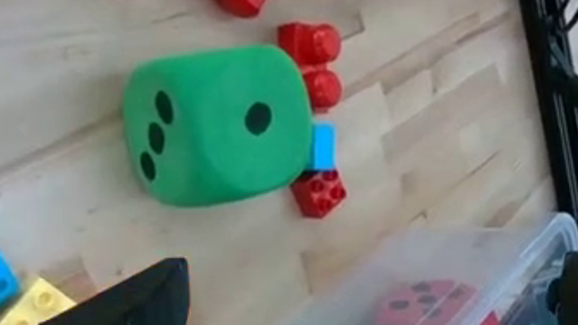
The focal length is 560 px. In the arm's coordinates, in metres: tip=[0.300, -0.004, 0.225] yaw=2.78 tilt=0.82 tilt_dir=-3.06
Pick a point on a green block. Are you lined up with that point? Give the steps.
Green block: at (217, 107)
Going straight down, the gripper lands at: (11, 208)
Error right in the picture ≈ 0.073 m
Error up in the picture ≈ 0.051 m
Picture right, in the arm's axes = (cos(yaw), sin(yaw)) = (cos(2.78), sin(2.78)) = (-0.935, 0.354)
Picture up, in the arm's axes = (-sin(yaw), cos(yaw)) = (-0.354, -0.935)
Move = error right × picture right + error up × picture up = 0.073 × (-0.935, 0.354) + 0.051 × (-0.354, -0.935) = (-0.086, -0.022) m
New position = tip + move = (0.300, -0.004) + (-0.086, -0.022) = (0.214, -0.026) m
Distance to move = √((-0.086)² + (-0.022)²) = 0.089 m
Lined up (within 0.02 m)? 0.089 ≥ 0.02, so no
